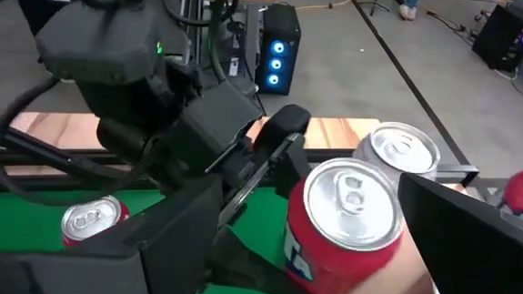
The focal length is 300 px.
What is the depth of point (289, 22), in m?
1.867
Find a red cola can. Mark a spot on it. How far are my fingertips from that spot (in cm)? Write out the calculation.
Where the fingertips would meet: at (318, 187), depth ≈ 10.9 cm
Red cola can: at (344, 216), depth ≈ 14.6 cm
Forward = object depth - fingertip depth = 14.6 - 10.9 = 3.7 cm
Right of the fingertips ≈ 1.7 cm
Down from the fingertips ≈ 2.1 cm
Total distance = sqrt(forward^2 + right^2 + down^2) = sqrt(3.7^2 + 1.7^2 + 2.1^2) = 4.6 cm
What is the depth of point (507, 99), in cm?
247.2
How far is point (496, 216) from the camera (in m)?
0.072
